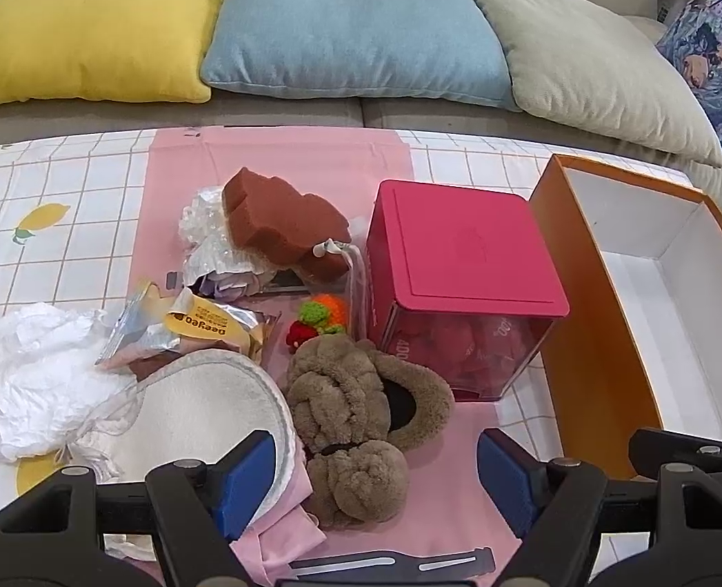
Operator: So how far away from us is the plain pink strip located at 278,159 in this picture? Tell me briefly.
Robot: The depth is 524 mm.
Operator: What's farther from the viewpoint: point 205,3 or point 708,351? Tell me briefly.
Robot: Point 205,3.
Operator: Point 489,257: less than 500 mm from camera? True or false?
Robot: True
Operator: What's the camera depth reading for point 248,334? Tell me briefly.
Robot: It's 363 mm away.
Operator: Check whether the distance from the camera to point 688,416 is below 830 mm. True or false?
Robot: True
